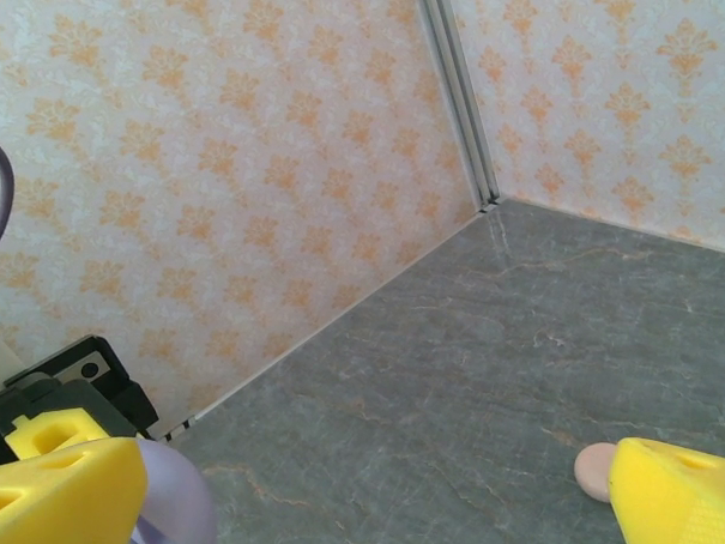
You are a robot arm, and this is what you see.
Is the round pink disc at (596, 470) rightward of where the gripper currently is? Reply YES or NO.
YES
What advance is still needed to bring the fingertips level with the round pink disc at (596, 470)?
About 21.1 cm, forward only.
